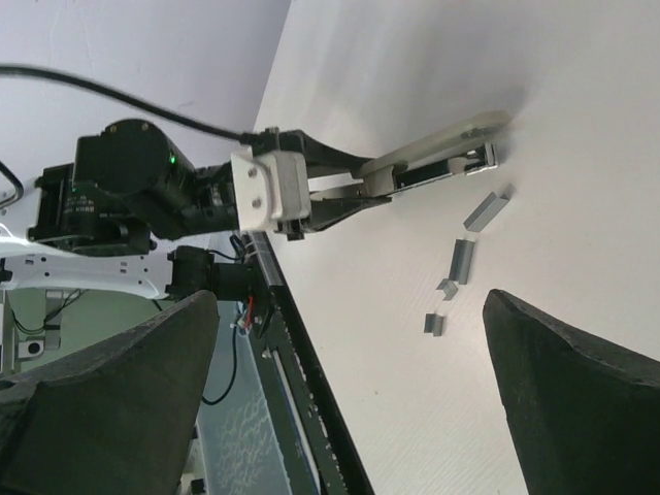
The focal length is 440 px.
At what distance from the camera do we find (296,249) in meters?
0.626

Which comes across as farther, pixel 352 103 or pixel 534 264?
pixel 352 103

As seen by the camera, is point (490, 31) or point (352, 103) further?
point (352, 103)

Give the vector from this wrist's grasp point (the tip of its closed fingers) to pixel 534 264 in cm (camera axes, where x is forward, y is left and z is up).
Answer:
(13.7, -12.9, 0.6)

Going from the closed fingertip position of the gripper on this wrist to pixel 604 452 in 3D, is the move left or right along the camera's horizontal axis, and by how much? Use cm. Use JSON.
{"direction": "right", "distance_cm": 4.2}

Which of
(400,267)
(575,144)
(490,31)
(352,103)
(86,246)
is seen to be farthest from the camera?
(352,103)

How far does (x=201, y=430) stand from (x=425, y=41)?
2.857 feet

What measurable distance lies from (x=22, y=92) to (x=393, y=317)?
72.2 cm

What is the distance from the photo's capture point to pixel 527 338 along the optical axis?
0.359 feet

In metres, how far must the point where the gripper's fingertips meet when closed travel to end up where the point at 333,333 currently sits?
0.371

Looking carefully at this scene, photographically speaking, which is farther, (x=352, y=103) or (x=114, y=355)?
(x=352, y=103)

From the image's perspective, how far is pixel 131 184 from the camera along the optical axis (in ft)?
0.988

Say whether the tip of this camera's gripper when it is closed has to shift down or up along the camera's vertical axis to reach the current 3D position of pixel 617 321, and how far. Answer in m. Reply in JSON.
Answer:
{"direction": "down", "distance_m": 0.024}

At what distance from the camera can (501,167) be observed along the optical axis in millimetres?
318

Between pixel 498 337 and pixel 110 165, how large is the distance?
0.274 metres

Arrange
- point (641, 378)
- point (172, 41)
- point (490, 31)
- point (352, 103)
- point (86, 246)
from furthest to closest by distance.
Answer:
point (172, 41) → point (352, 103) → point (86, 246) → point (490, 31) → point (641, 378)

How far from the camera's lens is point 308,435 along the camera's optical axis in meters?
0.537

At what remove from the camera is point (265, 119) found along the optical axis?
79.0cm

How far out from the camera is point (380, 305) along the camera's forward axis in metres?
0.436

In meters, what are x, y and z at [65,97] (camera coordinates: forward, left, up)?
(0.769, 0.445, 0.253)

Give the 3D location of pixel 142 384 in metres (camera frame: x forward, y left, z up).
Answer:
(0.098, 0.040, -0.029)

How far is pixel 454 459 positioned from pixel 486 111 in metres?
0.263

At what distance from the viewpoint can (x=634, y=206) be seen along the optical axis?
23.3 centimetres

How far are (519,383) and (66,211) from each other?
37.1 centimetres

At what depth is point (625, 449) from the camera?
0.070 meters

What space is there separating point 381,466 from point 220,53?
0.726m

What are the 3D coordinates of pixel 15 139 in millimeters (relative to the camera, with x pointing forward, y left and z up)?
(781, 534, 184)
